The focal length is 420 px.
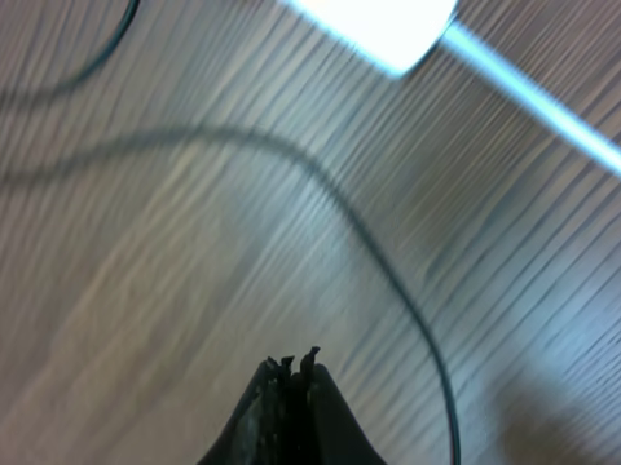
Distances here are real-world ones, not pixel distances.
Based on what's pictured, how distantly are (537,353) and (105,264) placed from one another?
0.283 metres

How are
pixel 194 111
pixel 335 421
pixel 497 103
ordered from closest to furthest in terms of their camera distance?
1. pixel 335 421
2. pixel 497 103
3. pixel 194 111

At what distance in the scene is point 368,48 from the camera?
21.3 centimetres

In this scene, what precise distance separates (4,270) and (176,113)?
17.7 centimetres

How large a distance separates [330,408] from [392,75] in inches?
8.09

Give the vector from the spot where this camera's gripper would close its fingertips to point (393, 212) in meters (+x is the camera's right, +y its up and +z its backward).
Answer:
(0.051, 0.046, -0.154)

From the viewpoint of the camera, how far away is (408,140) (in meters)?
0.239

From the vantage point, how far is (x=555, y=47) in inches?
8.63

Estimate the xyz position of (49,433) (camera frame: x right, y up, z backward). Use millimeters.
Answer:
(-204, -158, -322)

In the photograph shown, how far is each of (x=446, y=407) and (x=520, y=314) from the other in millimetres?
76

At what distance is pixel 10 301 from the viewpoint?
30.2 cm

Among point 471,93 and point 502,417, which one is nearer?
point 471,93

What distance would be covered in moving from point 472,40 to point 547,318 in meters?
0.164

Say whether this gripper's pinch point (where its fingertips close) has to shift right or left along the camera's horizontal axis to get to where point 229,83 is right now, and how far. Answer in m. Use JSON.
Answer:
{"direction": "left", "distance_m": 0.046}

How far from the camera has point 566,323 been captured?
248 millimetres

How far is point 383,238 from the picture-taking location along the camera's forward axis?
0.253 m

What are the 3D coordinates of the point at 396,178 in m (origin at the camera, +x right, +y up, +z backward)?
(0.050, 0.031, -0.245)

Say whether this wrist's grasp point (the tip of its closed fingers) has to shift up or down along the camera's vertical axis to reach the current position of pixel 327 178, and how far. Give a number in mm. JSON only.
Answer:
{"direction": "up", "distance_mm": 66}

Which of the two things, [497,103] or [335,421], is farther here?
[497,103]

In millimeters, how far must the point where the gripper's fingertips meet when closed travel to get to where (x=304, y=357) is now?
187

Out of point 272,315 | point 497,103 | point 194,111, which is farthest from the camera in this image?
point 272,315

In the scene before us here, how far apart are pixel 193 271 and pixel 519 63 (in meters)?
0.227

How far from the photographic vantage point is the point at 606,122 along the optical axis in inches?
8.78

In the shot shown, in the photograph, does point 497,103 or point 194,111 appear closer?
point 497,103

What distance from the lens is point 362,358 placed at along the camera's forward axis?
271 millimetres

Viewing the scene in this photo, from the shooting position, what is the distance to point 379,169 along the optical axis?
24.5 centimetres

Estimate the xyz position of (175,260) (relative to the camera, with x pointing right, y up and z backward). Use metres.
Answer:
(-0.089, -0.018, -0.276)
